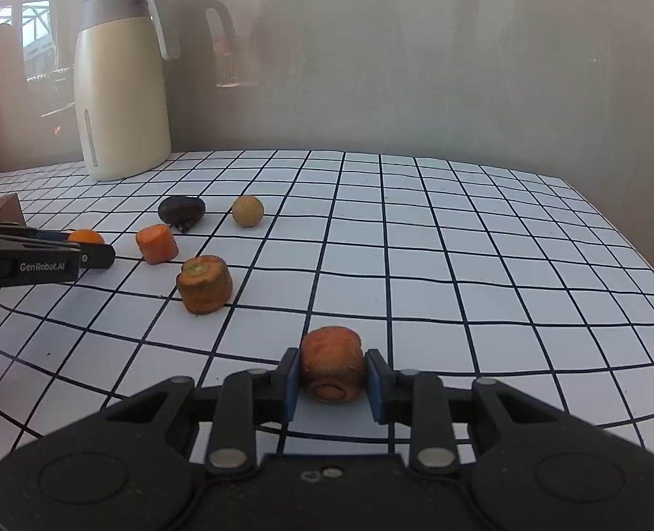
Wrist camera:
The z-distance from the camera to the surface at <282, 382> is 102 millimetres.
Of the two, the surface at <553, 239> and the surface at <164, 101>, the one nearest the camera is the surface at <553, 239>.
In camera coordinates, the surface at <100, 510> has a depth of 36 millimetres.
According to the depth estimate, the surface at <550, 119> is 415 millimetres from the camera.
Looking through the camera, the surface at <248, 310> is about 210 millimetres away.
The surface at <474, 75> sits 405 millimetres from the camera.
